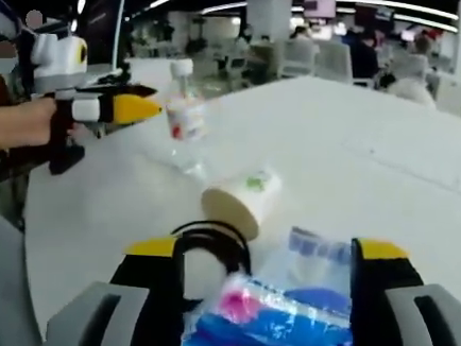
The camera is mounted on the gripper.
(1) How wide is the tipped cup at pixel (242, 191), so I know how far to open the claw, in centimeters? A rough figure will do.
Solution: 6
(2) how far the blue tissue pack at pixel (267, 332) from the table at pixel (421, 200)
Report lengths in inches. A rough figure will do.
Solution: 12
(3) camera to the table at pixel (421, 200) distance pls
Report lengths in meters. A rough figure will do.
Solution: 0.28
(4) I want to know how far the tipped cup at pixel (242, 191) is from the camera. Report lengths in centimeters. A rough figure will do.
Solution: 22
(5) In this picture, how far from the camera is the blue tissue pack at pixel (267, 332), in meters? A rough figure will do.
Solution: 0.11
